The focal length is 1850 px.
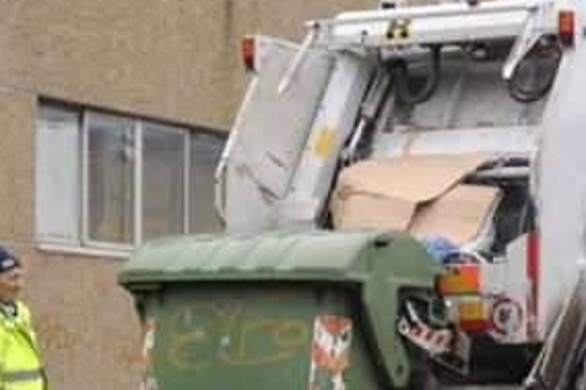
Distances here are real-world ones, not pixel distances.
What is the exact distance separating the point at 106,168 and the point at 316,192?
769 centimetres

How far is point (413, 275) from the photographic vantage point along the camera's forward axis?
8.59 metres

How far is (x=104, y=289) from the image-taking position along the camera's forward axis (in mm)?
17304

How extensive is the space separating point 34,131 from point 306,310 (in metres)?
8.70

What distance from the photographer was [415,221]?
31.6 ft

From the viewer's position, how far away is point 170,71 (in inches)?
722

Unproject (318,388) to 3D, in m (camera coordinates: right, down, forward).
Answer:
(0.11, 0.86, 8.21)

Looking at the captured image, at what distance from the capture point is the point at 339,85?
1065cm

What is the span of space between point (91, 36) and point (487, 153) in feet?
26.5

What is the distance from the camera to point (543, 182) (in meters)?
9.23

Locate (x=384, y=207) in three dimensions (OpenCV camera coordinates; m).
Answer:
(0.49, 0.07, 9.83)

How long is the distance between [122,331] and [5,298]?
831 cm

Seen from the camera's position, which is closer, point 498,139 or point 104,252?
point 498,139

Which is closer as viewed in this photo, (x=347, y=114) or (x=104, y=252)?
(x=347, y=114)

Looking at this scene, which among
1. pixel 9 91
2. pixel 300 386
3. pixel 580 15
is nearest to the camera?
pixel 300 386

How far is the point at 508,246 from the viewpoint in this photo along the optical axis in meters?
9.22

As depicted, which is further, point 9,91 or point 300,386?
point 9,91

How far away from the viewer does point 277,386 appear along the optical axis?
27.2 ft

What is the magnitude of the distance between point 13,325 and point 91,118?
334 inches

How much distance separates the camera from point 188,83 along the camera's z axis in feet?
61.1

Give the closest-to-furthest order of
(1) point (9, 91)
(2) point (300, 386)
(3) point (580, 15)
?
(2) point (300, 386) → (3) point (580, 15) → (1) point (9, 91)

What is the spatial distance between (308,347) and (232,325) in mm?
439

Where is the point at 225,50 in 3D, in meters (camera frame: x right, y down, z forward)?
(-0.68, -1.48, 19.10)
